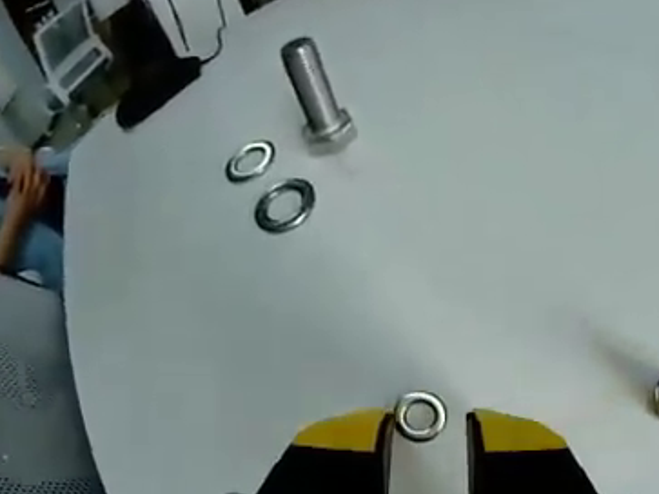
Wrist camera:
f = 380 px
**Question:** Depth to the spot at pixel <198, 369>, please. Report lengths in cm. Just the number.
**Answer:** 16.0

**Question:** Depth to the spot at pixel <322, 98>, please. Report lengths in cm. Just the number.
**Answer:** 18.7

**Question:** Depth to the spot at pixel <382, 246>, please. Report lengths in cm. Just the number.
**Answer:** 16.3

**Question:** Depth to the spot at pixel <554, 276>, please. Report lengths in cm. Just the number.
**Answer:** 12.7

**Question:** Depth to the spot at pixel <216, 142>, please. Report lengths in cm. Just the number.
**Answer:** 25.9

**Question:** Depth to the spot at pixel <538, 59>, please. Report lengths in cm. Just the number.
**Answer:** 20.5

